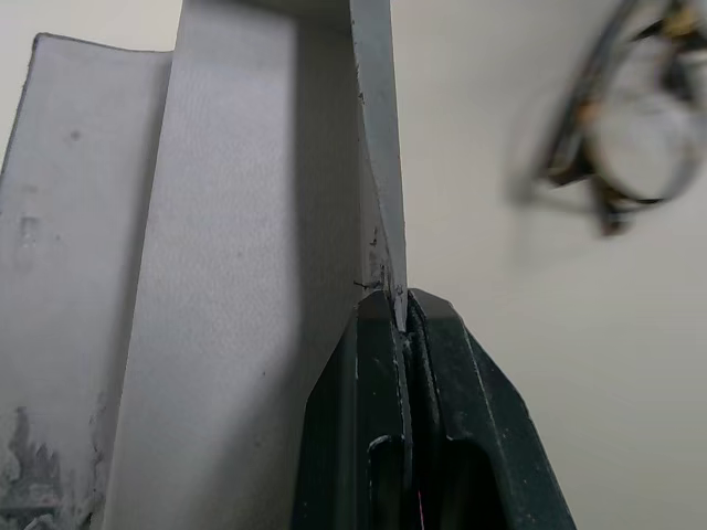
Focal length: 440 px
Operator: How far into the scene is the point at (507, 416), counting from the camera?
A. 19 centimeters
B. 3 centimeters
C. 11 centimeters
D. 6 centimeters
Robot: D
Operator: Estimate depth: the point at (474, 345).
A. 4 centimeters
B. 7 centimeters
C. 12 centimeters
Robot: B
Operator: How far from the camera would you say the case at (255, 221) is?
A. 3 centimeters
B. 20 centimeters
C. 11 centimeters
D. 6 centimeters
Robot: C
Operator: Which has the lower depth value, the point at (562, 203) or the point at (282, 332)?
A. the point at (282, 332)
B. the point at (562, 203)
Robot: A
